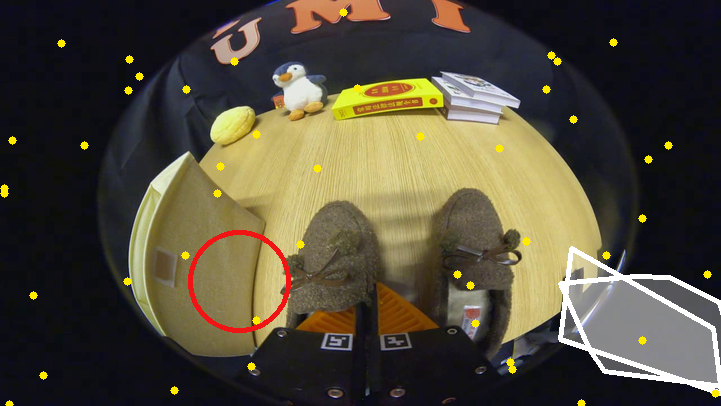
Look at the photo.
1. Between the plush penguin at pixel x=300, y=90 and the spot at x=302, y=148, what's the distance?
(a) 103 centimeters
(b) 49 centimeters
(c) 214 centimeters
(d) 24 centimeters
(d) 24 centimeters
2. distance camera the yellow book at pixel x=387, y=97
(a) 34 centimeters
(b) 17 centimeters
(a) 34 centimeters
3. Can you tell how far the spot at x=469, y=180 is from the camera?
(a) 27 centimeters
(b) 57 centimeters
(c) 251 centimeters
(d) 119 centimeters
(a) 27 centimeters
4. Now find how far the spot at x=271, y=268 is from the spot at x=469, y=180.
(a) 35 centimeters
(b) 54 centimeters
(a) 35 centimeters
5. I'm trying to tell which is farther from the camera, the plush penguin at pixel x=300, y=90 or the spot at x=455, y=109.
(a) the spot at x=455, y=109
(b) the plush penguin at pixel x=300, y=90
(b) the plush penguin at pixel x=300, y=90
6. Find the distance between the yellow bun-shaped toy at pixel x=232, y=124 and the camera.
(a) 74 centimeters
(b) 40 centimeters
(b) 40 centimeters
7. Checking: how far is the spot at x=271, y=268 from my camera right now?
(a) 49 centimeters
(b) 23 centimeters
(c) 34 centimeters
(b) 23 centimeters
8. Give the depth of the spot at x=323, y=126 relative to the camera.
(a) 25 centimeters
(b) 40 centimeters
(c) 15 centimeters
(b) 40 centimeters
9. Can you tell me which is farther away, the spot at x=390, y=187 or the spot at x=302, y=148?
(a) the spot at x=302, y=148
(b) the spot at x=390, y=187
(a) the spot at x=302, y=148
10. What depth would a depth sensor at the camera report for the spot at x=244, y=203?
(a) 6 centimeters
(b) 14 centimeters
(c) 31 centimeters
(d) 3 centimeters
(c) 31 centimeters
